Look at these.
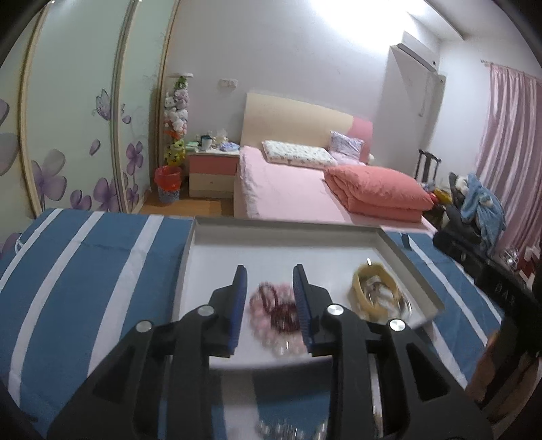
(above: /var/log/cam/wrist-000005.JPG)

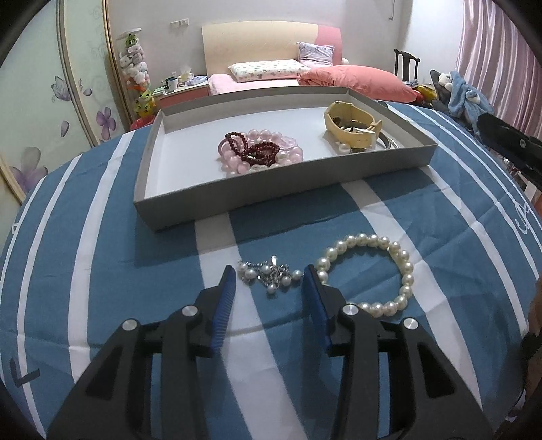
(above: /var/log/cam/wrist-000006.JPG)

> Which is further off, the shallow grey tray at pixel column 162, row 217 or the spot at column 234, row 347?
The shallow grey tray at pixel column 162, row 217.
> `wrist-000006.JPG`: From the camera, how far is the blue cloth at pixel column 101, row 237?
~144 mm.
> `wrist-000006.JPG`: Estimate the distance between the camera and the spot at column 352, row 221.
~153 mm.
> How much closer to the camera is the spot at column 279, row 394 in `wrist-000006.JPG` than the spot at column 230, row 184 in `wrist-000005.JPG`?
1776 mm.
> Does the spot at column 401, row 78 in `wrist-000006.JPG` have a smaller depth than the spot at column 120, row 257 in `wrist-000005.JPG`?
Nope.
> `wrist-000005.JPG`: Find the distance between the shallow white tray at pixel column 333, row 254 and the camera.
~315 mm.
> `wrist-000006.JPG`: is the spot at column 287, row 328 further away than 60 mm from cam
Yep.
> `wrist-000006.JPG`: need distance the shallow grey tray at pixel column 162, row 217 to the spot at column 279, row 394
~139 mm.
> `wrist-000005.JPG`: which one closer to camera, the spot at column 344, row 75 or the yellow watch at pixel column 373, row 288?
The yellow watch at pixel column 373, row 288.
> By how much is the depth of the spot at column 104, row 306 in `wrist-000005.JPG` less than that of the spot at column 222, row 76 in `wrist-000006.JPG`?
1363 mm.
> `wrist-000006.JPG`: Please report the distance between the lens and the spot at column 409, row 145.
~229 mm.
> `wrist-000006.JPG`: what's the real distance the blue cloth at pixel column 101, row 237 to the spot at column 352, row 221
~219 mm.
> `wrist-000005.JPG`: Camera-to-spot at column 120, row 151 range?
~1075 mm.
